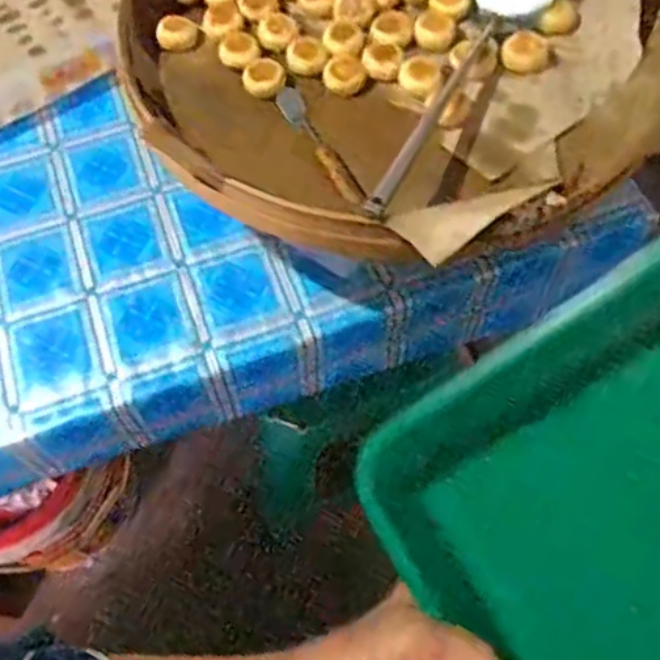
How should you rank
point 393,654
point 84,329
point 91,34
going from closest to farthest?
1. point 393,654
2. point 84,329
3. point 91,34

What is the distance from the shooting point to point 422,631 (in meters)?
0.39

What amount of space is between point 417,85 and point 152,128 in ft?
0.84

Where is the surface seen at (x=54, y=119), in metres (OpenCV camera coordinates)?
(-0.323, -0.246, 0.838)

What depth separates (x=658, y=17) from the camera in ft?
2.23

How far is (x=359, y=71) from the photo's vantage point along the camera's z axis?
0.71 m

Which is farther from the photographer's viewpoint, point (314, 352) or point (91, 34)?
point (91, 34)

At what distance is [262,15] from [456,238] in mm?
348

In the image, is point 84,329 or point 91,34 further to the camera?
point 91,34

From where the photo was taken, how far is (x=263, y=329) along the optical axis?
0.72m

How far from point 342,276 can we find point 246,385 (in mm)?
146

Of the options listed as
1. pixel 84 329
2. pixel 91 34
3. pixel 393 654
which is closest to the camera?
pixel 393 654

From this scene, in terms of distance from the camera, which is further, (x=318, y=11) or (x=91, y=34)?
(x=91, y=34)

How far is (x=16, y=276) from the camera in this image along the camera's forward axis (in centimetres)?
75.2

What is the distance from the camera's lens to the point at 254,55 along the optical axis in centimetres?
70.7

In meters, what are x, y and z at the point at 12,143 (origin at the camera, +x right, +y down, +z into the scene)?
(-0.366, -0.216, 0.824)

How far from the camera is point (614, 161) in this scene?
2.007ft

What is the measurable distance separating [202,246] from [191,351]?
11.8 cm

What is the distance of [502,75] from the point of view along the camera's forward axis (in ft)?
2.35

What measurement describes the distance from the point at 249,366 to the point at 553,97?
0.38 meters

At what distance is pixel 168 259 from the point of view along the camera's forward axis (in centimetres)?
76.1

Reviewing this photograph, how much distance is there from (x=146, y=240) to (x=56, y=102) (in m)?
0.23

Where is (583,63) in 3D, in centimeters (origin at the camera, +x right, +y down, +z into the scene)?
(23.8, -25.4, 71.3)
